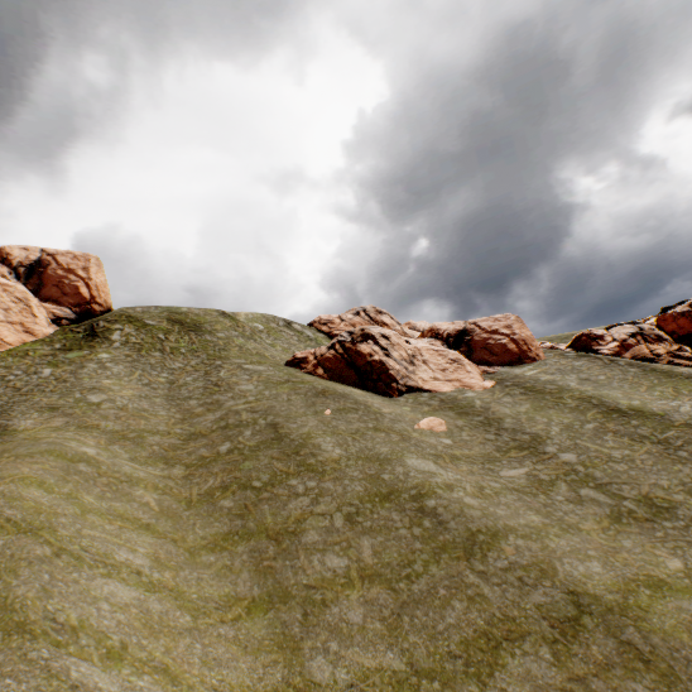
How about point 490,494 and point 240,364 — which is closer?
point 490,494

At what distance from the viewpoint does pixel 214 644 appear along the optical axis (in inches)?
430

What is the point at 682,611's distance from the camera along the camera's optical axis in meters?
12.8

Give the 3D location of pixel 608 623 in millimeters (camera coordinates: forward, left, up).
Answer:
(12260, -7830, -8302)

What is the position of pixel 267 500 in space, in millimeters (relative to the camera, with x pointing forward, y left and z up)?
(17921, 3500, -6861)

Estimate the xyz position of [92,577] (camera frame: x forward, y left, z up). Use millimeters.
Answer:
(10990, 6888, -6310)

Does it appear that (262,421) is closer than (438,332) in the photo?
Yes

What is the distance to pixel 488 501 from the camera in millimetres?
18191

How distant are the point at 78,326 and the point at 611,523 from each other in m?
45.7

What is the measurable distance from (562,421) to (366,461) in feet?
46.7

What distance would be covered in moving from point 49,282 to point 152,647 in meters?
45.7

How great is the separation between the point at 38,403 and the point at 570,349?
160 feet

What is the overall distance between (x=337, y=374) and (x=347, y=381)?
1241mm

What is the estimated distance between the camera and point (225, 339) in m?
43.8

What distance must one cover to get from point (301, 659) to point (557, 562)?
31.1ft

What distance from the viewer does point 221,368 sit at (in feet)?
119

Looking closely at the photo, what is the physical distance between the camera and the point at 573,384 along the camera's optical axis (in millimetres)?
32107

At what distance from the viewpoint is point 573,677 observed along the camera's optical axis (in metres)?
10.9

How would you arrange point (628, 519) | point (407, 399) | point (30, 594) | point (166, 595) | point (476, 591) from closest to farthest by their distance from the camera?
point (30, 594) < point (166, 595) < point (476, 591) < point (628, 519) < point (407, 399)

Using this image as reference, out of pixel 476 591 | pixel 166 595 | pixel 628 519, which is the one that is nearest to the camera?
pixel 166 595

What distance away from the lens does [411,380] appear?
3469cm

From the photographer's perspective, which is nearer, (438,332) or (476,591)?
(476,591)

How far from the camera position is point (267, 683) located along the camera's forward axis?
10.3 m
